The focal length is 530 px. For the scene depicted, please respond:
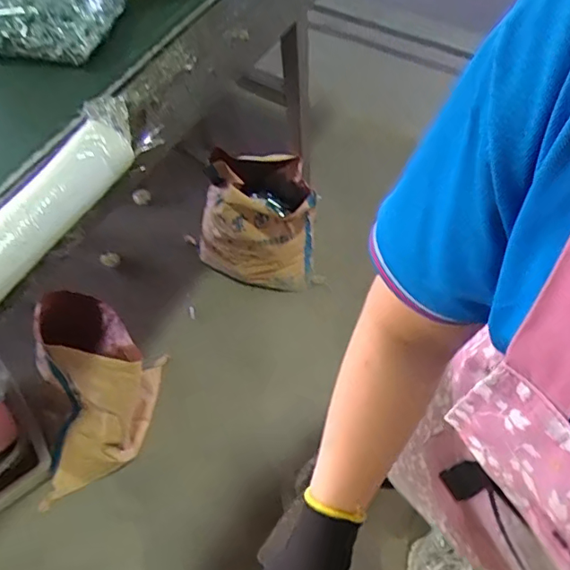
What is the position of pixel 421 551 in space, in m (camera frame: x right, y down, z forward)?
(0.288, 0.563, 1.128)

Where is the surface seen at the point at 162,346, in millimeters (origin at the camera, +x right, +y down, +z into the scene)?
(-338, 169, 1475)

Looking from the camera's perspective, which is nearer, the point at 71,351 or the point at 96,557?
the point at 71,351

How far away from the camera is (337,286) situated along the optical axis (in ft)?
5.151

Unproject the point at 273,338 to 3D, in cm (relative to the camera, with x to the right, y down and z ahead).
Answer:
(-3.2, 15.1, 150.9)

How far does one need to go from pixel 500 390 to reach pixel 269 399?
131.8 centimetres

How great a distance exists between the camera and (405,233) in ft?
1.084

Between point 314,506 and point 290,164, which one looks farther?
point 290,164

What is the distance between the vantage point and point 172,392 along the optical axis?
1404mm

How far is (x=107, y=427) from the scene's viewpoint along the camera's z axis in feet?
3.917

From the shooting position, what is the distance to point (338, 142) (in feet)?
4.961

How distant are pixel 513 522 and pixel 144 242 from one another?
1481 mm

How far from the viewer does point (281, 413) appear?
1.543 meters

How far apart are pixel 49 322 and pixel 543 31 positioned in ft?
4.089

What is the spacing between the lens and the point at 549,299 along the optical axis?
21.9cm

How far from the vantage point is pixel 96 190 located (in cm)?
65.1

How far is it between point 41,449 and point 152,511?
322 millimetres

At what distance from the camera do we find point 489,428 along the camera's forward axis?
272 mm

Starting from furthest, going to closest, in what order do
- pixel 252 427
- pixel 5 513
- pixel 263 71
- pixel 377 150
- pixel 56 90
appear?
pixel 377 150 → pixel 252 427 → pixel 5 513 → pixel 263 71 → pixel 56 90

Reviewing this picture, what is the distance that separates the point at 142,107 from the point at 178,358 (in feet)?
2.887

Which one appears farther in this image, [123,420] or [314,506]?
[123,420]

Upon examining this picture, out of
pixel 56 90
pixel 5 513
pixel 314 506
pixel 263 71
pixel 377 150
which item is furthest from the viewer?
pixel 377 150

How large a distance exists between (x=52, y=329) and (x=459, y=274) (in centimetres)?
118.1
